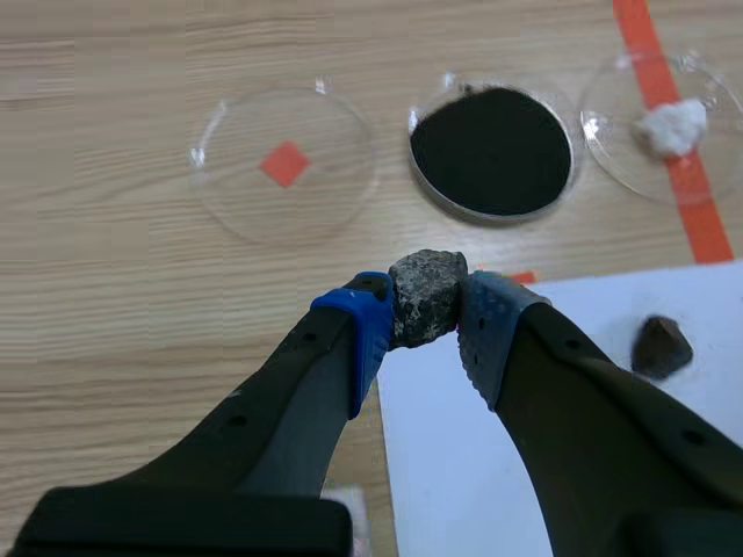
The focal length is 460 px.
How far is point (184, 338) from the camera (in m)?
0.20
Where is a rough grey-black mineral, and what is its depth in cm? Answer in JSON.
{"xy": [428, 296], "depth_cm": 14.0}
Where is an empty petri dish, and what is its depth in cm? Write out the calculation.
Position in the image: (281, 166)
Edge pixels: (195, 184), (374, 148)
Span in pixels = sqrt((374 - 195)^2 + (184 - 148)^2) = 183 px
Real span: about 9.0 cm
Distance from the camera = focal length * real span / span in pixels = 460 * 9.0 / 183 = 22.6 cm
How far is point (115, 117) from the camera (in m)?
0.23
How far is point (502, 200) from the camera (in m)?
0.22
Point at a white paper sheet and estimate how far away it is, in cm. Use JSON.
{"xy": [464, 464], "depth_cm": 18.9}
